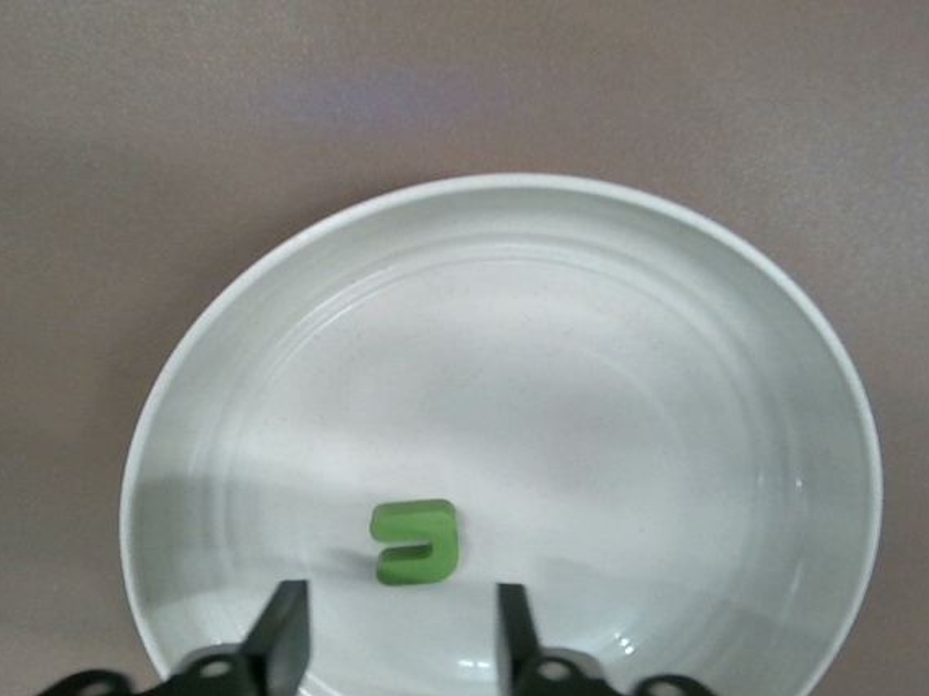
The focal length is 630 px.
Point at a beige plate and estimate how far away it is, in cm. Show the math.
Pixel: (704, 323)
Endpoints: (120, 529), (870, 417)
Apparent size = √((870 - 120)² + (529 - 417)²) = 758 px
True size ≈ 18.8 cm
Depth = focal length · true size / apparent size = 630 · 18.8 / 758 = 15.6 cm
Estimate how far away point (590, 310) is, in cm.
16.3
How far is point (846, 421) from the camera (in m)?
0.158
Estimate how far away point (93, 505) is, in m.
0.180
